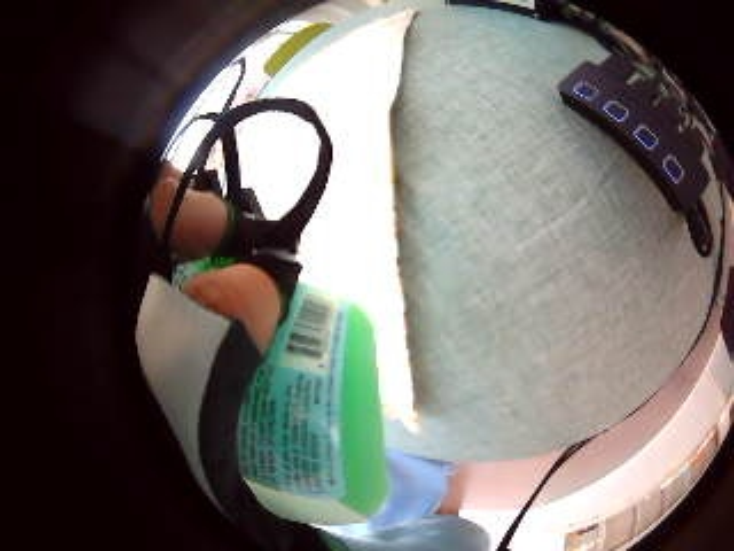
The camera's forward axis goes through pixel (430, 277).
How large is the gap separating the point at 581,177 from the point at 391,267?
0.122 m

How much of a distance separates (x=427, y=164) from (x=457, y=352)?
11.8 centimetres

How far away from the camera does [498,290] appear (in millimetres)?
99

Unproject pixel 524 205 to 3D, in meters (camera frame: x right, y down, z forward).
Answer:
(0.048, -0.037, 0.085)

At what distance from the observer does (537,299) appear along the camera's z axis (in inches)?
3.63

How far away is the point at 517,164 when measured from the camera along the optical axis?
0.081 meters

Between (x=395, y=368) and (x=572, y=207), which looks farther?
(x=395, y=368)

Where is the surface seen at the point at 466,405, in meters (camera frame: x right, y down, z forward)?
(0.029, 0.100, 0.124)

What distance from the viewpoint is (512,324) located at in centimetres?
10.0

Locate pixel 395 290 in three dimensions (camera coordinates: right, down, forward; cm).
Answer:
(-2.1, 0.8, 11.4)

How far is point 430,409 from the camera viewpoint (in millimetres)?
138

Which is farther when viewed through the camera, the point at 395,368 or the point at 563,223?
the point at 395,368

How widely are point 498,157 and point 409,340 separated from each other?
0.418ft

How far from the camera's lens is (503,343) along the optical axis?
104 millimetres

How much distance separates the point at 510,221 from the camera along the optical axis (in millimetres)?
89

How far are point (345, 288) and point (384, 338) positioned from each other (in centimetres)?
4.6

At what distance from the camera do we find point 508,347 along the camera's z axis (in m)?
0.104

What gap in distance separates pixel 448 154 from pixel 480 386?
0.495 ft

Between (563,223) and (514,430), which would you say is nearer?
(563,223)

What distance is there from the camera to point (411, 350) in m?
0.127
